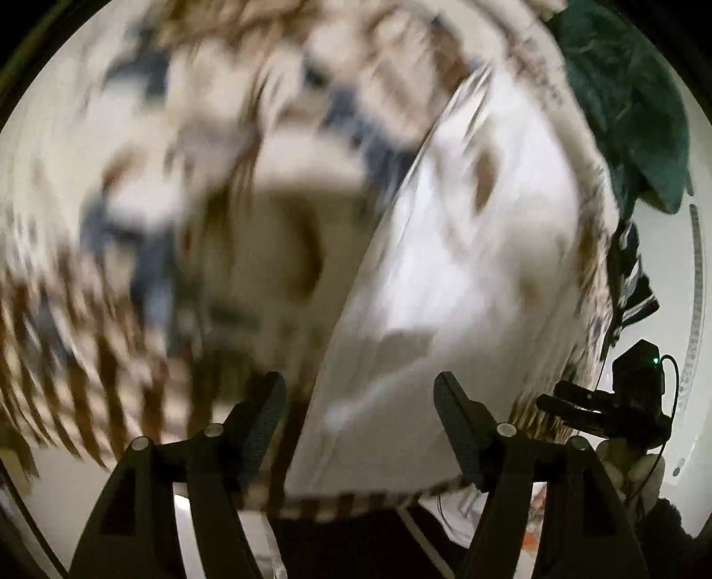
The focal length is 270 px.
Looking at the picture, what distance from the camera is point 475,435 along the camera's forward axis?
7.8 centimetres

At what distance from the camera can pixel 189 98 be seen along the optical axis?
0.113 metres

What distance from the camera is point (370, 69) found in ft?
0.517

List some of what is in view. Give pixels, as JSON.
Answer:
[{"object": "small green light", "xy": [656, 359]}]

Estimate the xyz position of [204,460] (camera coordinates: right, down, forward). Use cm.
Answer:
(-4.3, 4.4, 5.8)

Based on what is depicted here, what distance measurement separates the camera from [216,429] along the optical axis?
7.6cm

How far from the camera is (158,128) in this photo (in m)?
0.108

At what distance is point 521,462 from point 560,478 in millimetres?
21

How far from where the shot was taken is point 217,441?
69mm

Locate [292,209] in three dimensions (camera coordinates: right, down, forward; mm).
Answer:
(-38, -56, 151)

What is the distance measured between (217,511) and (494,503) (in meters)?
0.065

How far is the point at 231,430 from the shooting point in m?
0.077

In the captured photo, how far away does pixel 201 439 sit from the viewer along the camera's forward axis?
0.068m
